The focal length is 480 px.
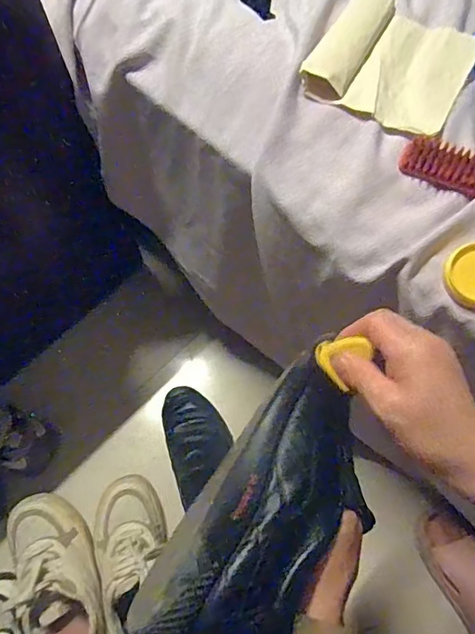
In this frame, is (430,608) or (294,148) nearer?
(294,148)

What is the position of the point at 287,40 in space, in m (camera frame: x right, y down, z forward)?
(0.053, -0.290, 0.493)

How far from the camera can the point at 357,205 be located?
451 mm

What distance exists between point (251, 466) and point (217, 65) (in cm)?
40.7

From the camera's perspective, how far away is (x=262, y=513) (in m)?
0.292

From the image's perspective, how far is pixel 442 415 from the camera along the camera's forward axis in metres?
0.291

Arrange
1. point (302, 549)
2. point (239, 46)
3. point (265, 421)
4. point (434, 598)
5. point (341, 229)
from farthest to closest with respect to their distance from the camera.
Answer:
point (434, 598) → point (239, 46) → point (341, 229) → point (265, 421) → point (302, 549)

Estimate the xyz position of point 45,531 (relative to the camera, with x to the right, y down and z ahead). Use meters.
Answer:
(-0.280, 0.311, 0.707)

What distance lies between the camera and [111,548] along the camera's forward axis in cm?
69.6

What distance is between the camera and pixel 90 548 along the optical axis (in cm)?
72.0

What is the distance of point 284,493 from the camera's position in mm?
301

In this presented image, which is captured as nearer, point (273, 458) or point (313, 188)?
point (273, 458)

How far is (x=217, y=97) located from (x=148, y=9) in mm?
147

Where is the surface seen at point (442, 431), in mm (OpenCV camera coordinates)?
(121, 67, 288)

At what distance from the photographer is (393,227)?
0.441 m

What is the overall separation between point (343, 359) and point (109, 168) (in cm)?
45.9

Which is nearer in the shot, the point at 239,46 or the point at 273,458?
the point at 273,458

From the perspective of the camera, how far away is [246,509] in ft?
0.950

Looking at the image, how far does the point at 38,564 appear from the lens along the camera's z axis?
25.51 inches

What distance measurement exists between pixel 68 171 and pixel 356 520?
676 mm

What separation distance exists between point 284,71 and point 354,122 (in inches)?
3.49

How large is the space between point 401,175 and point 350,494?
0.289 m

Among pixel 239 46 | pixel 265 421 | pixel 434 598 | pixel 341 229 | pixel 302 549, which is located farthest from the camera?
pixel 434 598
